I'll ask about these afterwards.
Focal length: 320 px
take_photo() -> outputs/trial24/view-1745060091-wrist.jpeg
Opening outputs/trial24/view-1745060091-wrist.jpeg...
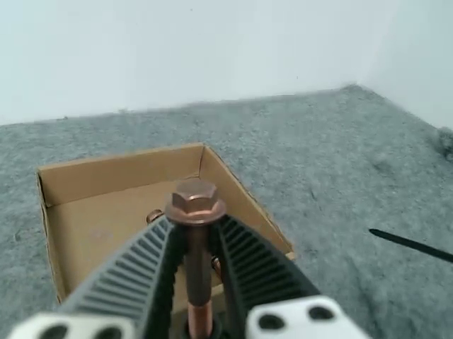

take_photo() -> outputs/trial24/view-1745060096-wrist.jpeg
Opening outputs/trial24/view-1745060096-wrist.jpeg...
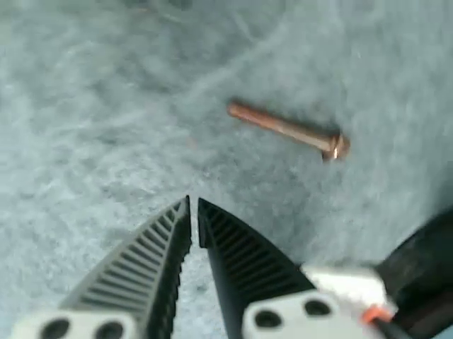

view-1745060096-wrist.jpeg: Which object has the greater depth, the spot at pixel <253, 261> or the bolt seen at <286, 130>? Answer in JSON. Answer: {"result": "bolt seen at <286, 130>"}
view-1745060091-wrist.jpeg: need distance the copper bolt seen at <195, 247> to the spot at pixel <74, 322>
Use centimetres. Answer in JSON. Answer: {"result_cm": 5.0}
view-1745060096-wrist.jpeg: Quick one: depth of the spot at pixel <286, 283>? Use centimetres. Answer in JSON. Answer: {"result_cm": 8.6}
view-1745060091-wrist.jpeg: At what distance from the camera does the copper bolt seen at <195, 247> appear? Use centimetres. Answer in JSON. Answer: {"result_cm": 11.5}
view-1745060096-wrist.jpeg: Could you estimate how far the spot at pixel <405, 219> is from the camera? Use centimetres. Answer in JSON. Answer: {"result_cm": 22.7}
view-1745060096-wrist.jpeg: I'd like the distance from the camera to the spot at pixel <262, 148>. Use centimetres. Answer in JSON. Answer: {"result_cm": 20.4}
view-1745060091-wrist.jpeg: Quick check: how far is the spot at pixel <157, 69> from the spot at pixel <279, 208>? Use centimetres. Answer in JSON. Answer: {"result_cm": 24.8}
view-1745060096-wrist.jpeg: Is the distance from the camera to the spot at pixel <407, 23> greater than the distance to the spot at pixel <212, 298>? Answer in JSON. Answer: {"result": false}
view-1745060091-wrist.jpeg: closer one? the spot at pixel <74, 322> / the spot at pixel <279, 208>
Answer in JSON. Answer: {"result": "spot at pixel <74, 322>"}
